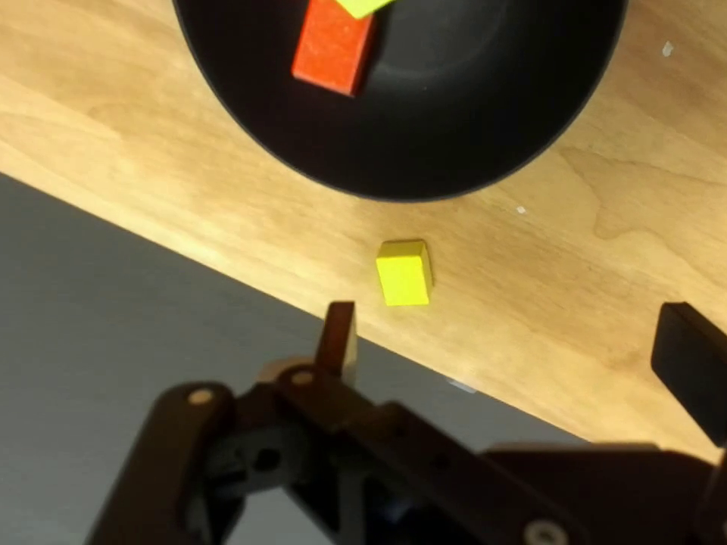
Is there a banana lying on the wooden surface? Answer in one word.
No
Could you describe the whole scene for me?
A black bowl sits on a light wooden surface with a red-orange block and a bright yellow-green piece inside it. A small yellow block rests on the wood just outside the bowl. Dark gripper parts show along the bottom and right edge, and a grey area lies beyond the edge of the wood.
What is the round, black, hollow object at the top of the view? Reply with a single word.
Bowl
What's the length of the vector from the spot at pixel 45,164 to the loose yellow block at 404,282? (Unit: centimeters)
24.0
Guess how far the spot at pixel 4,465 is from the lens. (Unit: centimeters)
56.6
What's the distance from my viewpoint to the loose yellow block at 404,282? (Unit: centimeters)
33.7
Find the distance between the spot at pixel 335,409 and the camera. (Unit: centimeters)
10.3
